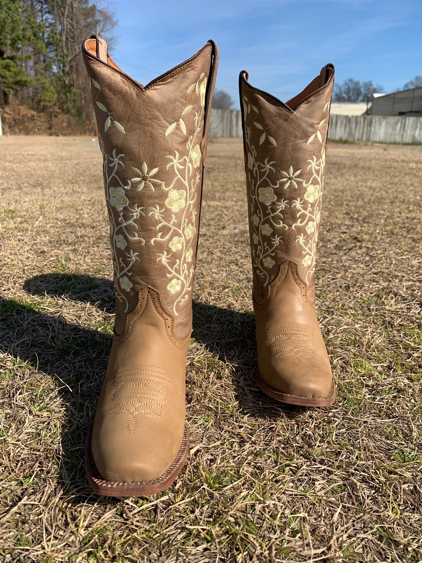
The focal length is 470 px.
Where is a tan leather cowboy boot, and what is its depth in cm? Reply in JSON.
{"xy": [149, 265], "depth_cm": 46.7}
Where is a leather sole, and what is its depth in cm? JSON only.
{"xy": [133, 486], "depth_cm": 36.7}
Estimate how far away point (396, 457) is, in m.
0.431
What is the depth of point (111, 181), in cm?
45.2
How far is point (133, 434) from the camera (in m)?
0.394
